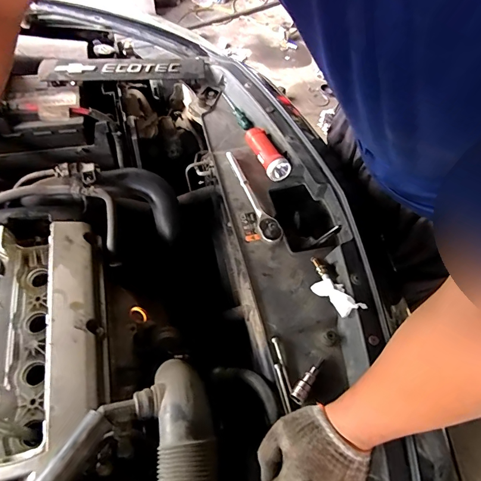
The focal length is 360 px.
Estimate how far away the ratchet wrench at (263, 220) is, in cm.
63.8
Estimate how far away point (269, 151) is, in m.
0.676
